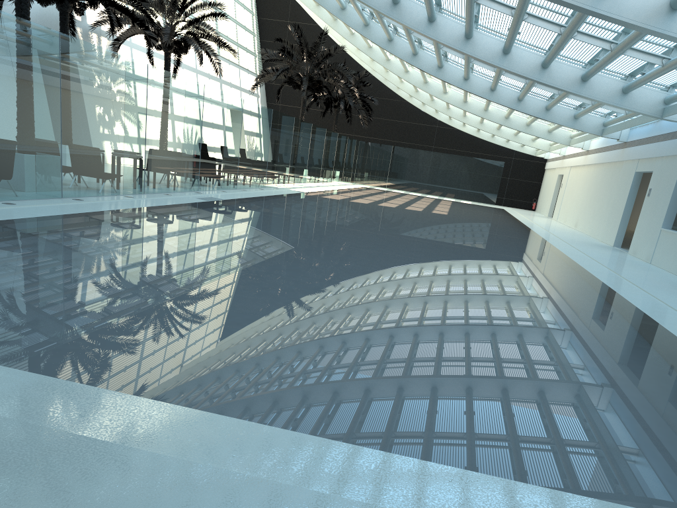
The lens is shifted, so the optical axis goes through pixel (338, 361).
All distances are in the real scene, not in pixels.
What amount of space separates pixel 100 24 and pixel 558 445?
74.2 ft

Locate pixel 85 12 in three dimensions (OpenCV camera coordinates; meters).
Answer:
(-8.83, -12.19, 20.14)

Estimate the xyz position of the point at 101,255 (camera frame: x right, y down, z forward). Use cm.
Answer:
(-267, -119, 649)

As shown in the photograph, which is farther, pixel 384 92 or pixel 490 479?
pixel 384 92

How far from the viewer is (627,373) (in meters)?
5.03

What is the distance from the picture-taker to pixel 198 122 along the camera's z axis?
14761mm

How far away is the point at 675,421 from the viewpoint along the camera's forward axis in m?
4.07

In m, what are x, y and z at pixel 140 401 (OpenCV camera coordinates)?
(-1.08, 0.22, 3.14)

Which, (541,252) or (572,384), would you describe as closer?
(572,384)

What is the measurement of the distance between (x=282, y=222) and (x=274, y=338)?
795cm

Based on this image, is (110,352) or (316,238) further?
(316,238)

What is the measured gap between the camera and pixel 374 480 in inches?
106

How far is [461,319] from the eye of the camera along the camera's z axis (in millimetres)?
6071

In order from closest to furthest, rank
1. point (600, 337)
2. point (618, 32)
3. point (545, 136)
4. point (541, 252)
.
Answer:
point (600, 337) < point (618, 32) < point (541, 252) < point (545, 136)

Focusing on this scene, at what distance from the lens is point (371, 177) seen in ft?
123

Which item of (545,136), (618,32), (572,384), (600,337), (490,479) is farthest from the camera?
(545,136)

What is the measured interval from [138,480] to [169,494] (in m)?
0.16

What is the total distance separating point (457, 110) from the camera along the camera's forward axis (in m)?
30.6

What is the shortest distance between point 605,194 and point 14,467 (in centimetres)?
2210

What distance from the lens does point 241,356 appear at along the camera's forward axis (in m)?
4.06

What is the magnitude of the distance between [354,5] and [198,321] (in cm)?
1617

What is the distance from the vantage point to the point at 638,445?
3.56 m

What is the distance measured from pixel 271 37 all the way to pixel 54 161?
107 ft
